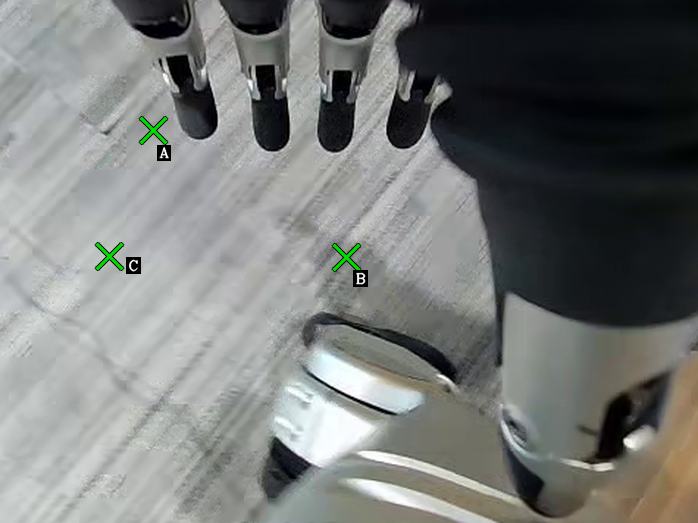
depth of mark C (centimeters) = 56.8
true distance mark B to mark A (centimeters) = 32.2
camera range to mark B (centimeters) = 56.2
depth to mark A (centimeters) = 60.0
